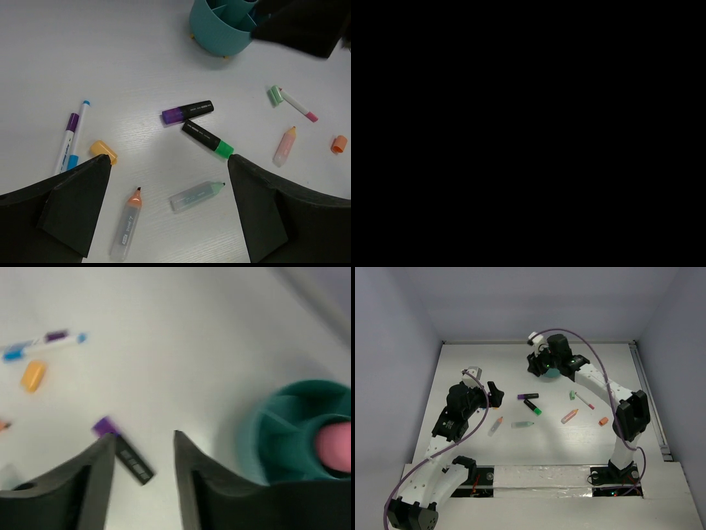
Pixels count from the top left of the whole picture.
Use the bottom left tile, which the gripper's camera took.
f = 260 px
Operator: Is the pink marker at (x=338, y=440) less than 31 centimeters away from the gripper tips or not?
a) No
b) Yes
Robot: b
